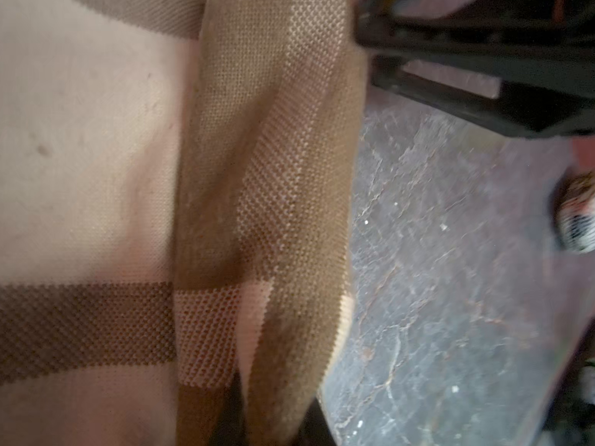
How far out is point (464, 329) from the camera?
0.243 meters

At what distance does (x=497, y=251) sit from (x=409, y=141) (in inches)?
5.93

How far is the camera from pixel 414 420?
19.5cm

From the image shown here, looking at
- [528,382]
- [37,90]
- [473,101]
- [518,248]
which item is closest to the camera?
[37,90]

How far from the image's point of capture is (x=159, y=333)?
0.110 metres

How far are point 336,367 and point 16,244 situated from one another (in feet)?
0.562

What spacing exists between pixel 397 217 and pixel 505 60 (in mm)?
139

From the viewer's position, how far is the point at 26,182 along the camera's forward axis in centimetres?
8.3

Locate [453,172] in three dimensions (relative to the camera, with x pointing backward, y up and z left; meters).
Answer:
(-0.276, 0.048, -0.154)

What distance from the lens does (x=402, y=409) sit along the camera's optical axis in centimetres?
19.1

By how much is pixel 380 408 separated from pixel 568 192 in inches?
15.96

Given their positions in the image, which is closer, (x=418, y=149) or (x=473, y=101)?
(x=473, y=101)

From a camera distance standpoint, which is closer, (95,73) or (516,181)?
(95,73)

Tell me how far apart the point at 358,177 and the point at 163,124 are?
14.4cm

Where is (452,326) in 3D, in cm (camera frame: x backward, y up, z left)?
(-23.5, -8.2, -13.0)

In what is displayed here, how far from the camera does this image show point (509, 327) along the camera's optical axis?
0.920ft

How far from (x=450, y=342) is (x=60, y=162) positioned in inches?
11.11

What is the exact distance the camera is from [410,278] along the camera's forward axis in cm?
21.8

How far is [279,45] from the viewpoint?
10.2 cm

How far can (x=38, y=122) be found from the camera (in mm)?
86

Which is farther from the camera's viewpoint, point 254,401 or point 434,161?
point 434,161

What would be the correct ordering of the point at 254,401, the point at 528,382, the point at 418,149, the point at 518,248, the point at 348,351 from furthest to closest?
1. the point at 518,248
2. the point at 528,382
3. the point at 418,149
4. the point at 348,351
5. the point at 254,401

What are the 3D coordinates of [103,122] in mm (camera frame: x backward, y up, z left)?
(-97, 38, 79)
